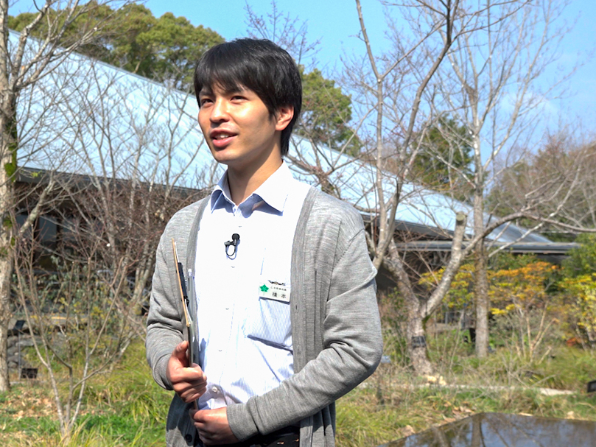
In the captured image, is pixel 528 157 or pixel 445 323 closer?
pixel 528 157

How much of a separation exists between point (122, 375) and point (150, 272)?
244 centimetres

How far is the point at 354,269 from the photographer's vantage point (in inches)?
65.7

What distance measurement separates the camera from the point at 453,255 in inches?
346

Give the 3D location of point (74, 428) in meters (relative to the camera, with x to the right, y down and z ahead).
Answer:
(-1.67, 1.52, 5.13)

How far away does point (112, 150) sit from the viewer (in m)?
8.67

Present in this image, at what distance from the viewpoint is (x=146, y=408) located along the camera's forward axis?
222 inches

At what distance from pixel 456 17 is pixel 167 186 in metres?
3.70

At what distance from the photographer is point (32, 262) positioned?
6150mm

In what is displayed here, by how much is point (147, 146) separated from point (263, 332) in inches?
334

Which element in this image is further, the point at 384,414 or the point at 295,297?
the point at 384,414

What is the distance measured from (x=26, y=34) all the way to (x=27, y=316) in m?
2.41

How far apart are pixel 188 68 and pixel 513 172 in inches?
234

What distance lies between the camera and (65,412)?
17.4 ft

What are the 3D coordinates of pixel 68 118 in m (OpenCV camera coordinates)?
(-2.72, -1.25, 8.18)

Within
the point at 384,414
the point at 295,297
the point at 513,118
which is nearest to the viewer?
the point at 295,297

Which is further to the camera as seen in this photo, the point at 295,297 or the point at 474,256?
the point at 474,256

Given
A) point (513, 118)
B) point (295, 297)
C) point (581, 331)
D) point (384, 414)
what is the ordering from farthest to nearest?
point (581, 331) → point (513, 118) → point (384, 414) → point (295, 297)

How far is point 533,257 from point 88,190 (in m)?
11.1

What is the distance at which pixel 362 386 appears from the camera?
7.15 metres

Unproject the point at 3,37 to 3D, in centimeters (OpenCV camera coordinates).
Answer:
(-255, -161, 595)

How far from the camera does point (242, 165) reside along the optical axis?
180 cm

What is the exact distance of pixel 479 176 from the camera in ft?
32.2
